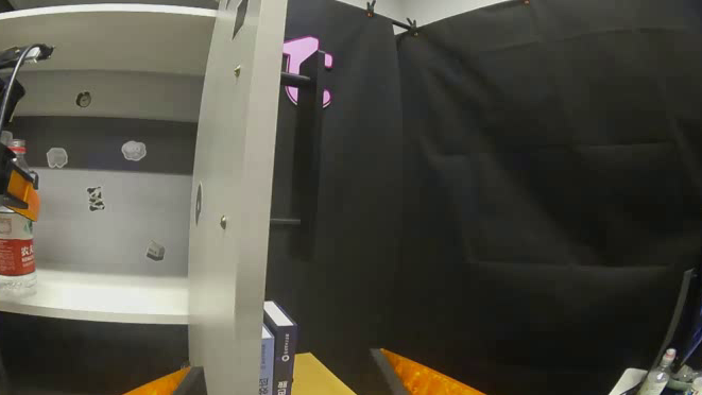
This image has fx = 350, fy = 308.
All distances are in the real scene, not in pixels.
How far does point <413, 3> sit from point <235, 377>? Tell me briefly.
Looks like 2183 mm.
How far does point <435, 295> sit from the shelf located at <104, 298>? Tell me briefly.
Looks like 970 mm.
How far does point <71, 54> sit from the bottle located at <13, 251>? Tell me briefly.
Looks like 425 mm.
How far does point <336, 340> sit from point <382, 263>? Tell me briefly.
Looks like 334 mm.
